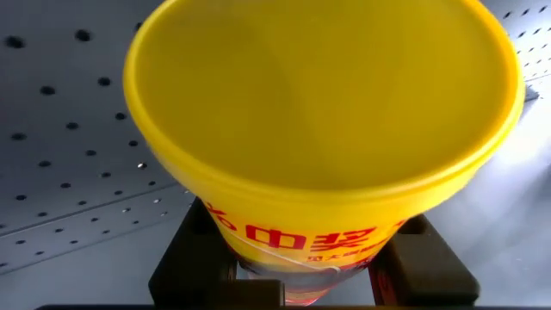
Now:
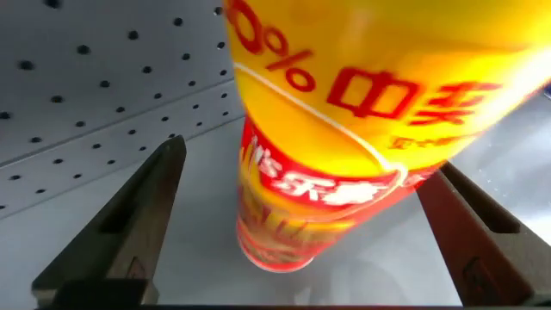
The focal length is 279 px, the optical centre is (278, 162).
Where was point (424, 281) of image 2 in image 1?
out of view
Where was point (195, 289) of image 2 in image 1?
out of view
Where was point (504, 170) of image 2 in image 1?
[534, 251]
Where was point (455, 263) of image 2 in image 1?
on the gripper
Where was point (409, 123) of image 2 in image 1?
moved
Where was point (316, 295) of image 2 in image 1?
out of view
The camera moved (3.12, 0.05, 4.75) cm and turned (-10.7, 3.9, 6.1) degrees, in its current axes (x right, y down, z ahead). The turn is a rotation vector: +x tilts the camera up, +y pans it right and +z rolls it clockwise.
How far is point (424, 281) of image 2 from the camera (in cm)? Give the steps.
In image 1: out of view, so can't triangulate
Estimated depth: about 20.2 cm
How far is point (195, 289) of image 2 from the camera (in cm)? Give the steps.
In image 1: out of view, so can't triangulate
Estimated depth: about 19.0 cm
